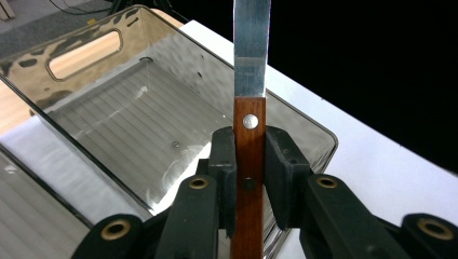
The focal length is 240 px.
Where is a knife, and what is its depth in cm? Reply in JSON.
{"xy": [248, 146], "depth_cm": 9.4}
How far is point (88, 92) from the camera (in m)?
0.279
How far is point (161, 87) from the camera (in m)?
0.303
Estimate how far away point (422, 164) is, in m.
0.314
